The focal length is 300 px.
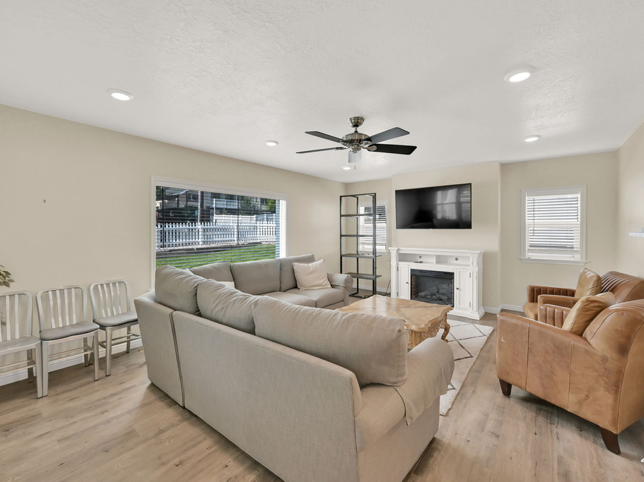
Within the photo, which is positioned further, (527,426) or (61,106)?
(61,106)

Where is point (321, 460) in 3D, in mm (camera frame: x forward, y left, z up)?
(1357, 6, -980)

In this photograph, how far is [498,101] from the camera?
104 inches

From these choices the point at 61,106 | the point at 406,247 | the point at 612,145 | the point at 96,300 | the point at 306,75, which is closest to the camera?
the point at 306,75

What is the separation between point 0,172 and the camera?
256cm

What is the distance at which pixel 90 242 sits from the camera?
3.12 meters

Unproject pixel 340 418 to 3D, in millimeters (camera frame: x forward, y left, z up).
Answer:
(1248, -72, -729)

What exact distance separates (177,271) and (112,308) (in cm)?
141

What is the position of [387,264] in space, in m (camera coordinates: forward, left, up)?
(6.55, -1.37, -0.50)

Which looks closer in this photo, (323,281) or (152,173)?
(152,173)

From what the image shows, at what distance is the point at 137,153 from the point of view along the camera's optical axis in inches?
137

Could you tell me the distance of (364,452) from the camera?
1274mm

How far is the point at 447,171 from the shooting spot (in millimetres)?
5325

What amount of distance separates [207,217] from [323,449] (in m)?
3.63

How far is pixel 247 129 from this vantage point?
326cm

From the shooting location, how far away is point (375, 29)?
5.47 ft

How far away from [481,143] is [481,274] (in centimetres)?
214

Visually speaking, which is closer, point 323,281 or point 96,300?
point 96,300

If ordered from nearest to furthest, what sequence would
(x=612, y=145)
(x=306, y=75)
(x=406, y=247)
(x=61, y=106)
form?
(x=306, y=75) < (x=61, y=106) < (x=612, y=145) < (x=406, y=247)

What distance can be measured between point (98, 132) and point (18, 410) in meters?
2.62

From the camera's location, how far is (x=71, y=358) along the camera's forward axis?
9.85 feet

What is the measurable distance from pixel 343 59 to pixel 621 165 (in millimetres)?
4254

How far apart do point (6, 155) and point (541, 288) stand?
5660 mm
